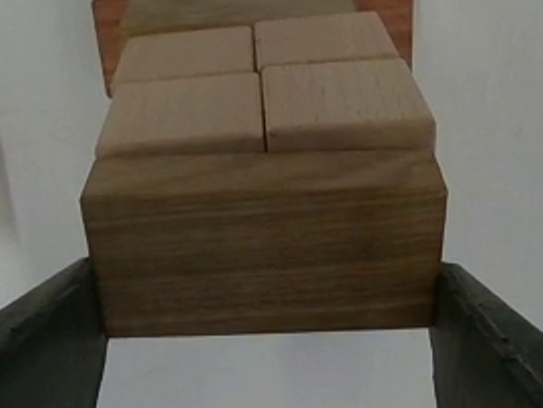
### Need depth of pixel (383, 254) from the camera.
roughly 13.3 cm

### How much distance separates the camera from pixel (216, 141)?
roughly 13.8 cm

### What depth does the camera see the dark block at (262, 240) at?
roughly 13.1 cm

### Tell me which of pixel (495, 324) and pixel (373, 157) sits nearer to the lens.
pixel (495, 324)

### How far does pixel (373, 157) sit from the dark block at (262, 240)?
roughly 2.3 cm

### From the camera, how far is pixel (505, 115)?
roughly 25.4 cm

